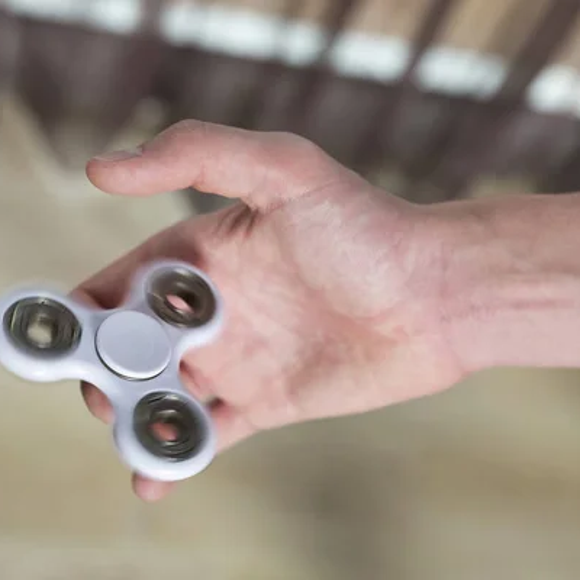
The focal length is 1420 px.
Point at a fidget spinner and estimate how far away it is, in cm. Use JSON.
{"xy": [123, 360], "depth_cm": 43.2}
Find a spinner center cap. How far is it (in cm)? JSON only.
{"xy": [134, 345], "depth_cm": 43.6}
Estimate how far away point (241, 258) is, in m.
0.470
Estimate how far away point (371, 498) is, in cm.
60.9
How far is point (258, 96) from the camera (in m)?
0.634
